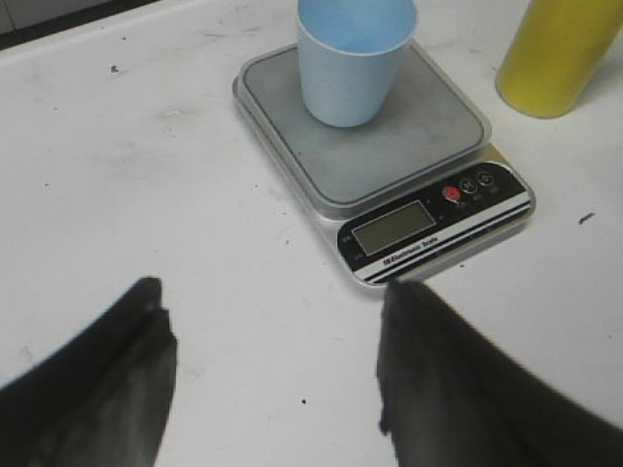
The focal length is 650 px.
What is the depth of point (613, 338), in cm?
40.7
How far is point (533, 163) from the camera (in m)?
0.486
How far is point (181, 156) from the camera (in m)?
0.474
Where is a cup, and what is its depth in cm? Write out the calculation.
Position in the image: (356, 16)
Endpoints: (298, 48), (404, 48)
Span in the image = 404 - 298 = 106 px
Real span: about 6.4 cm
Distance = focal length * real span / span in the image = 650 * 6.4 / 106 = 39.2 cm
